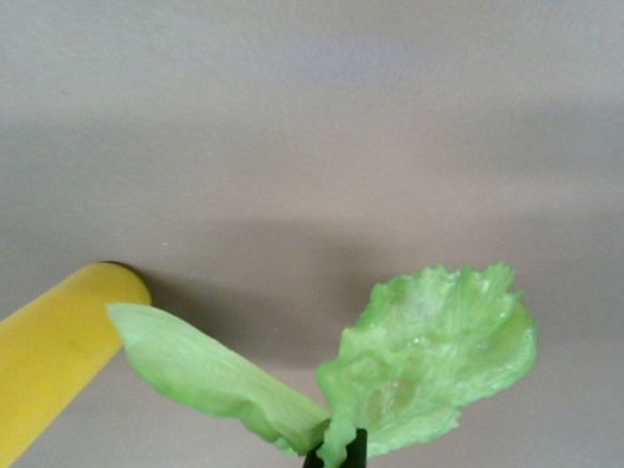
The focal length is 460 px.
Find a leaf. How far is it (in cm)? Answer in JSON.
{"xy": [187, 365], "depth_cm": 14.9}
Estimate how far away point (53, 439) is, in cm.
32.5
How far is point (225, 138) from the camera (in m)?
0.231
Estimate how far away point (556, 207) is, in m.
0.243
